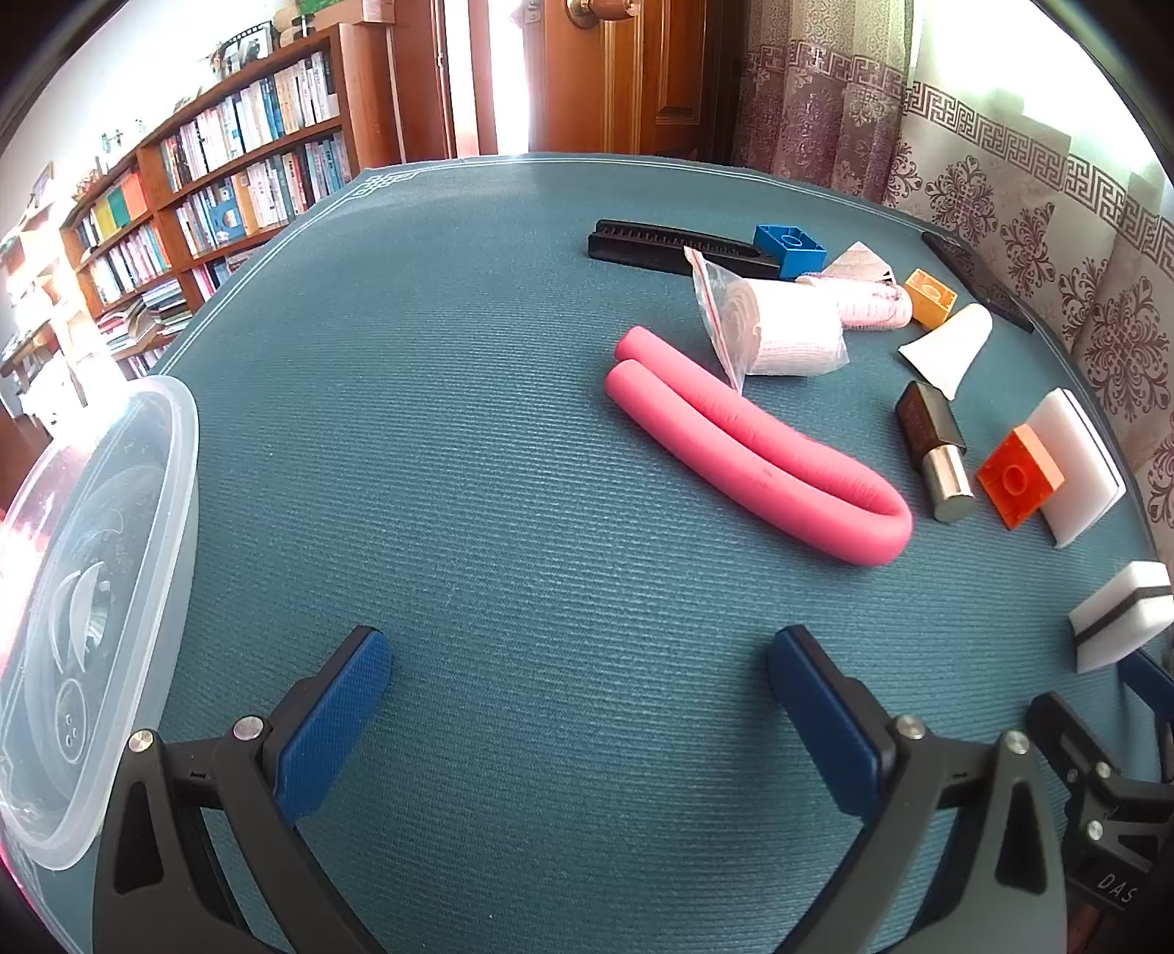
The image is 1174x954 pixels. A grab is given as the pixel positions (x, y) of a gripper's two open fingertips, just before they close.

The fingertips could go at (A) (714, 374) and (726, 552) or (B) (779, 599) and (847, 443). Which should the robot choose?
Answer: B

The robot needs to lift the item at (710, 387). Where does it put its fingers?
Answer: [[722, 537], [781, 418]]

